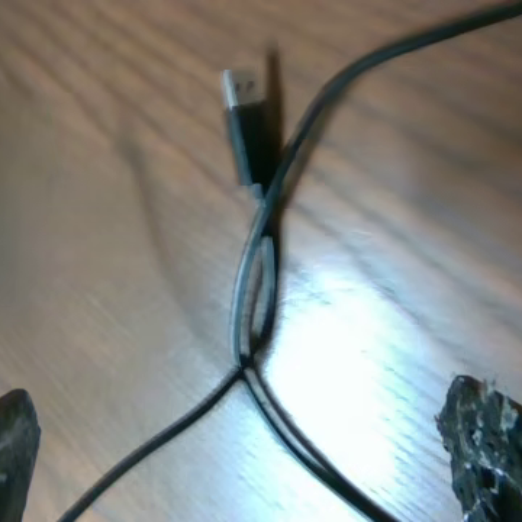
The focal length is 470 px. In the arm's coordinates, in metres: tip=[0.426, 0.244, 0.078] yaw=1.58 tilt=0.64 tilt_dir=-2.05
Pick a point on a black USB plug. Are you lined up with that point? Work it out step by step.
Black USB plug: at (242, 92)
Spot straight below the gripper: (362, 330)
Error right in the picture ≈ -0.048 m
Error up in the picture ≈ 0.085 m
Picture right, in the arm's axes = (cos(yaw), sin(yaw)) = (cos(1.58), sin(1.58)) = (-0.009, 1.000)
Picture up, in the arm's axes = (-sin(yaw), cos(yaw)) = (-1.000, -0.009)
Move = error right * picture right + error up * picture up = -0.048 * (-0.009, 1.000) + 0.085 * (-1.000, -0.009) = (-0.085, -0.049) m
Target = tip + move = (0.426, 0.244) + (-0.085, -0.049) = (0.341, 0.195) m
Length of the move = sqrt((-0.085)^2 + (-0.049)^2) = 0.098 m
Lined up (within 0.02 m)? 0.098 >= 0.02, so no
